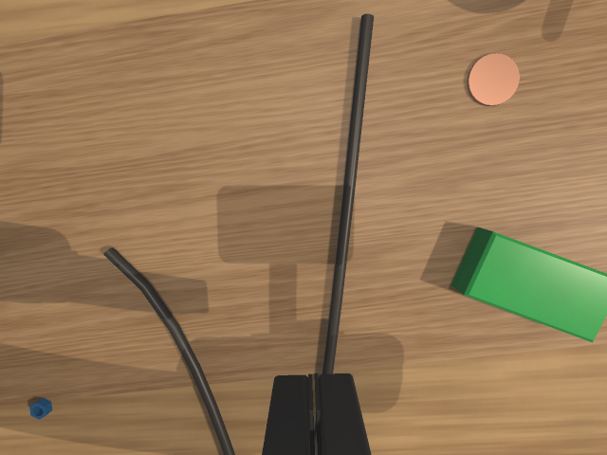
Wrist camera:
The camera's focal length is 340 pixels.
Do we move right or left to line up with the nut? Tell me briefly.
With respect to the fingers, the nut is located on the left.

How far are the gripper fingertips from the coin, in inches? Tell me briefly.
The coin is located 6.6 inches from the end effector's fingertips.

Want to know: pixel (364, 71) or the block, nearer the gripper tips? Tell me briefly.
Given pixel (364, 71) and the block, the closer one to the gripper is the block.

